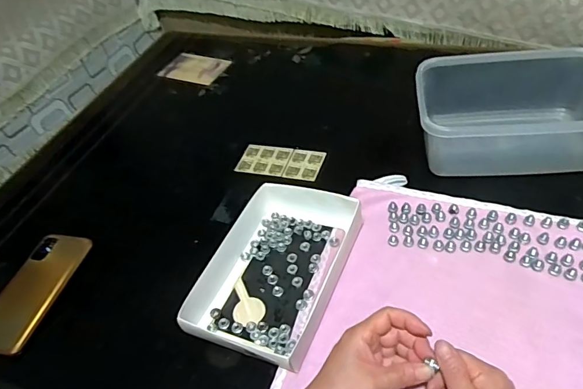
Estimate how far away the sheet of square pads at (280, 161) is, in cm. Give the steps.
Edges: (240, 157), (321, 167)
Real size ≈ 12.2 cm
Apparent size = √((321 − 240)² + (167 − 157)²) = 82 px
Focal length ≈ 430 px
Depth = focal length × real size ÷ apparent size = 430 × 12.2 ÷ 82 = 64.0 cm
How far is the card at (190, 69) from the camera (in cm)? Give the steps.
Edges: (158, 74), (231, 61)
Real size ≈ 14.6 cm
Apparent size = √((231 − 158)² + (74 − 61)²) = 74 px
Depth = focal length × real size ÷ apparent size = 430 × 14.6 ÷ 74 = 84.8 cm
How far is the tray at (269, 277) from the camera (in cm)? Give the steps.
Edges: (309, 187), (238, 352)
Real size ≈ 20.9 cm
Apparent size = √((309 − 238)² + (352 − 187)²) = 180 px
Depth = focal length × real size ÷ apparent size = 430 × 20.9 ÷ 180 = 49.9 cm
